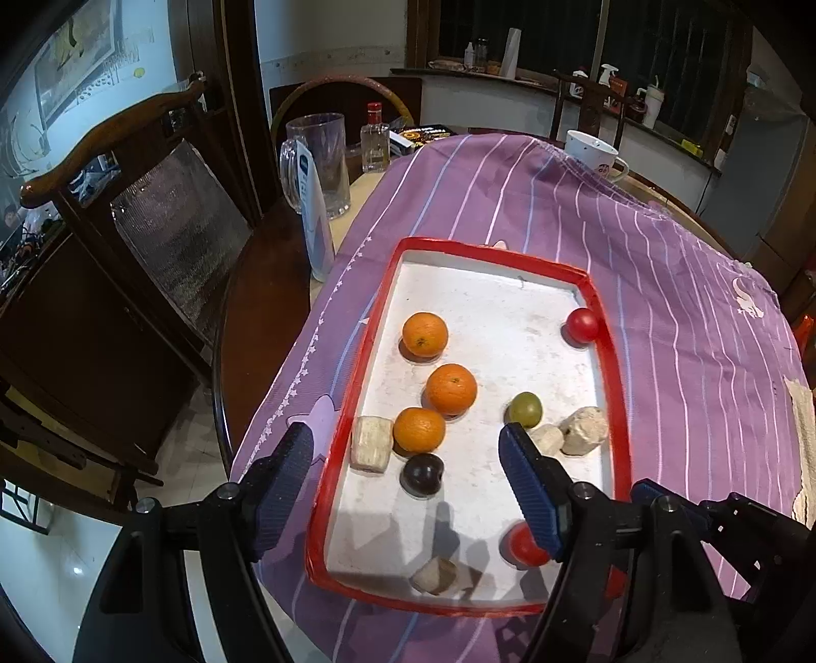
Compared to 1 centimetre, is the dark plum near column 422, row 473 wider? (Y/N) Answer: Y
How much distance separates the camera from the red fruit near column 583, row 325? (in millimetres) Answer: 246 millimetres
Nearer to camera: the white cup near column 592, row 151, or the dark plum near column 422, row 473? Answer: the dark plum
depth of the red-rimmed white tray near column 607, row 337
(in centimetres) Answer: 23.5 centimetres
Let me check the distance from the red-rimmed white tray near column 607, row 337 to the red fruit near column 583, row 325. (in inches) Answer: 1.0 inches
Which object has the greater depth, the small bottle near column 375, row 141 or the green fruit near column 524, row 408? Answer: the small bottle
